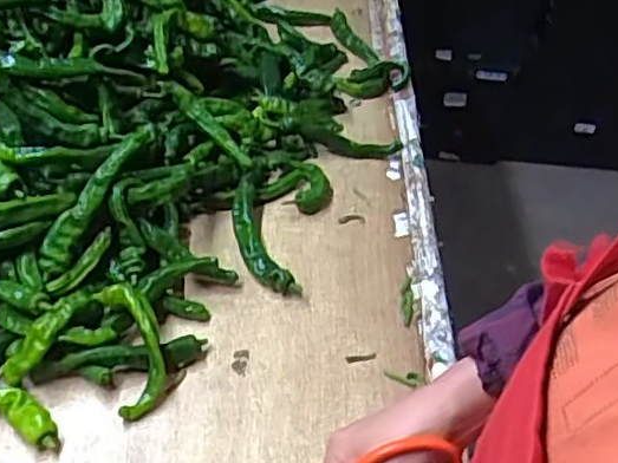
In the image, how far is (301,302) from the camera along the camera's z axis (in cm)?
71.6

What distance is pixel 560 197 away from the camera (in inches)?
86.30

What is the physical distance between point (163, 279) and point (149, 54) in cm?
28.0

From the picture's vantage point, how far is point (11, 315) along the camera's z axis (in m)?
0.63

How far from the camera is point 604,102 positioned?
205.2 cm

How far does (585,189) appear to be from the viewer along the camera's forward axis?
2.19m

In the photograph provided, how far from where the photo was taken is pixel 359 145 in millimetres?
870

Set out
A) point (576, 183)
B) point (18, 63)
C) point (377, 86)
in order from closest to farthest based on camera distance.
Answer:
point (18, 63) < point (377, 86) < point (576, 183)

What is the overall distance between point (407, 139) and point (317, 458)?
1.394 ft

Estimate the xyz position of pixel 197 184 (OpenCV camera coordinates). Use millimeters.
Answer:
(-119, -50, 776)

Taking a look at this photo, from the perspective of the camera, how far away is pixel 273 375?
655mm

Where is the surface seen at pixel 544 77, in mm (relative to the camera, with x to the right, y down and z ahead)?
(654, -429, 1996)

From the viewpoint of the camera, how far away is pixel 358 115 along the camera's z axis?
0.95 meters

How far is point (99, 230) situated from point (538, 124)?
5.629 ft

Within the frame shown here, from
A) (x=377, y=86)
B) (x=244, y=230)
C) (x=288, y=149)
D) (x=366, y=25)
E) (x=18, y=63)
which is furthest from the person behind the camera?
(x=366, y=25)

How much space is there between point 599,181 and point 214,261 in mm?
1791

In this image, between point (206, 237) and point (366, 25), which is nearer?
point (206, 237)

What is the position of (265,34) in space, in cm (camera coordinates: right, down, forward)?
(-6.3, -28.6, 105.2)

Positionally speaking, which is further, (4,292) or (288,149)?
(288,149)

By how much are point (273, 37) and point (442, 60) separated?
920 millimetres

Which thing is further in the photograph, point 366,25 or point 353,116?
point 366,25

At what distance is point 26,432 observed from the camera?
58.4cm

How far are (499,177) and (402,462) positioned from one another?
72.77 inches
